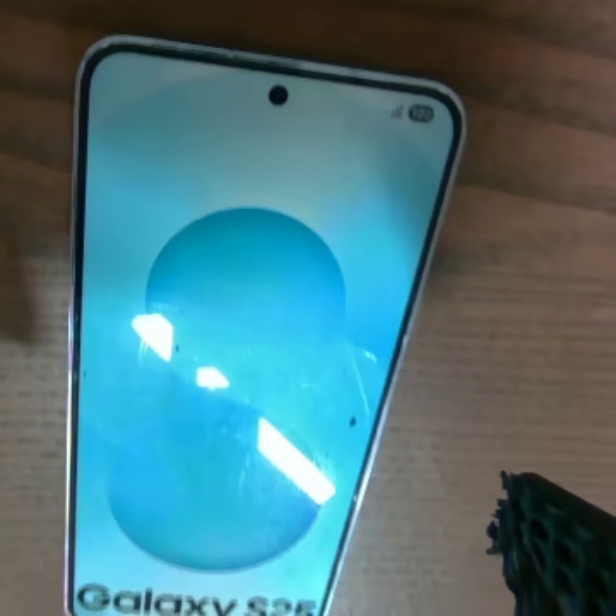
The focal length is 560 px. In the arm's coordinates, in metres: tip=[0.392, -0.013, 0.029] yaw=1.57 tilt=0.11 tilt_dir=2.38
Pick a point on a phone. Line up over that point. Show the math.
Phone: pixel (266, 170)
Where the gripper would land: (216, 411)
Error right in the picture ≈ 0.009 m
Error up in the picture ≈ 0.053 m
Picture right, in the arm's axes = (cos(yaw), sin(yaw)) = (cos(1.57), sin(1.57)) = (0.001, 1.000)
Picture up, in the arm's axes = (-sin(yaw), cos(yaw)) = (-1.000, 0.001)
Move = error right × picture right + error up × picture up = 0.009 × (0.001, 1.000) + 0.053 × (-1.000, 0.001) = (-0.053, 0.009) m
New position = tip + move = (0.392, -0.013) + (-0.053, 0.009) = (0.339, -0.004) m
Length of the move = √((-0.053)² + 0.009²) = 0.054 m
Lined up to begin with (within 0.02 m)? 0.054 ≥ 0.02, so no
